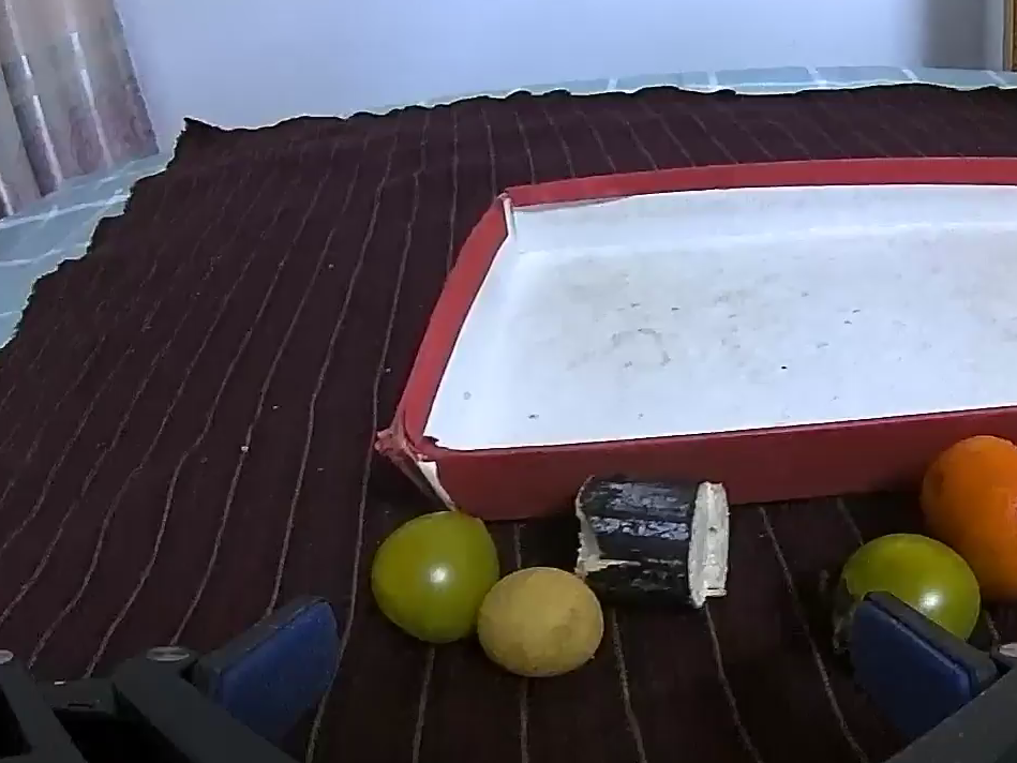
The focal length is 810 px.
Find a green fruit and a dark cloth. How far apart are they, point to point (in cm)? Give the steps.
Green fruit: at (433, 569), depth ≈ 19.3 cm
Dark cloth: at (160, 463), depth ≈ 28.1 cm
Offset across the image ≈ 13.2 cm
Depth offset = 28.1 − 19.3 = 8.8 cm
Total distance = √(offset across the image² + depth offset²) = √(13.2² + 8.8²) = 15.9 cm
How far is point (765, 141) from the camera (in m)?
0.49
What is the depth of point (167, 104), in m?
1.05
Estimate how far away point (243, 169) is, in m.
0.60
